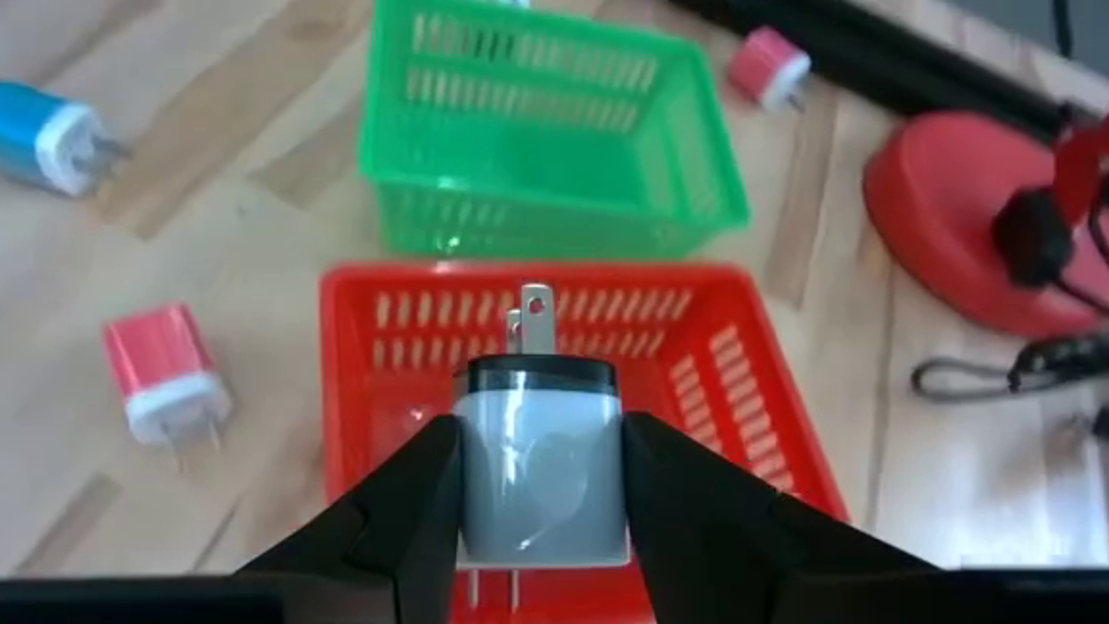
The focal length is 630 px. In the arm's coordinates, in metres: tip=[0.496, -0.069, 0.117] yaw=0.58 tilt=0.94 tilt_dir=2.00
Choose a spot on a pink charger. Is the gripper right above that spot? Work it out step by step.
Pink charger: at (771, 66)
Spot straight below the gripper: (559, 452)
Gap right in the image ≈ 0.165 m
Gap up in the image ≈ 0.289 m
Image right, in the arm's axes = (cos(yaw), sin(yaw)) = (cos(0.58), sin(0.58)) = (0.836, 0.548)
Image up, in the arm's axes = (-sin(yaw), cos(yaw)) = (-0.548, 0.836)
Move = gap right × image right + gap up × image up = 0.165 × (0.836, 0.548) + 0.289 × (-0.548, 0.836) = (-0.020, 0.332) m
Target = tip + move = (0.496, -0.069) + (-0.020, 0.332) = (0.476, 0.263) m
Length of the move = √((-0.020)² + 0.332²) = 0.333 m
Lined up (within 0.02 m)? 0.333 ≥ 0.02, so no
